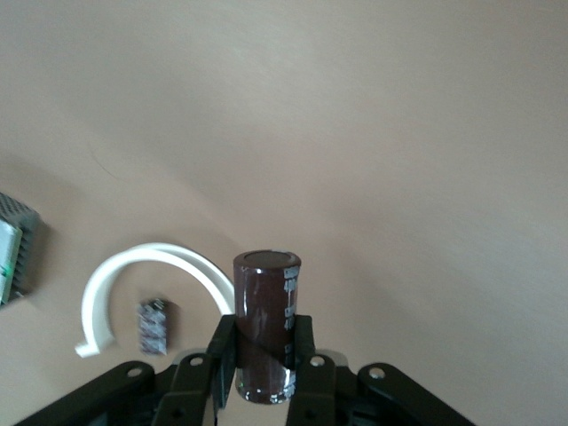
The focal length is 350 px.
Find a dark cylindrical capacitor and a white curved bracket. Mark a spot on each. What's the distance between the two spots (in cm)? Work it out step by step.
Dark cylindrical capacitor: at (264, 272), depth ~ 14.1 cm
White curved bracket: at (99, 336), depth ~ 34.9 cm
Gap in the image plane ~ 20.8 cm
Depth gap = 34.9 - 14.1 = 20.8 cm
Straight-line distance = sqrt(gap in the image plane**2 + depth gap**2) = sqrt(20.8**2 + 20.8**2) = 29.4 cm
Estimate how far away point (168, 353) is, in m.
0.36
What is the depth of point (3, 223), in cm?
31.3
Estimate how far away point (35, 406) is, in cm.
41.0
